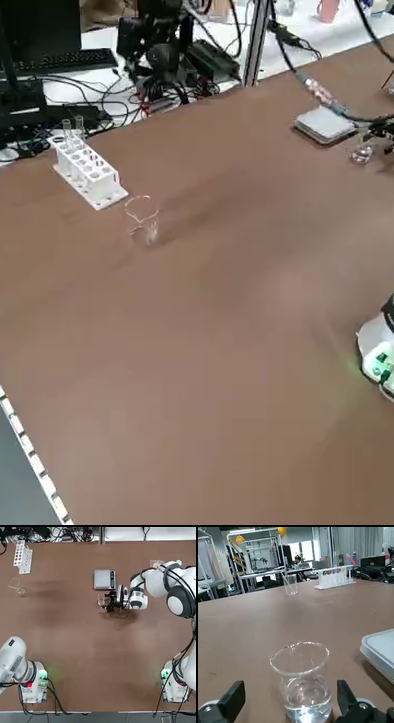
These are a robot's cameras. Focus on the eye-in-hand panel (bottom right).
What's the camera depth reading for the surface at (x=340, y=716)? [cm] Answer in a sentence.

The surface at (x=340, y=716) appears at a camera distance of 7.8 centimetres.

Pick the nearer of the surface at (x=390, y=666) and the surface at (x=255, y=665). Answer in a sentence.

Between the surface at (x=390, y=666) and the surface at (x=255, y=665), the one more in the foreground is the surface at (x=390, y=666).

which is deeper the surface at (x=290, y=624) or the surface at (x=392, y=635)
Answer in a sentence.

Given the surface at (x=290, y=624) and the surface at (x=392, y=635), the farther one from the lens is the surface at (x=290, y=624).

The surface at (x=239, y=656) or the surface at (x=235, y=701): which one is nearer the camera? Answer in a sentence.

Depth-wise, of the surface at (x=239, y=656) and the surface at (x=235, y=701), the nearer is the surface at (x=235, y=701).

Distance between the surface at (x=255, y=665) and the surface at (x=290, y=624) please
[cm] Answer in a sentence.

Measured point to point, the surface at (x=255, y=665) and the surface at (x=290, y=624) are 18.8 centimetres apart.

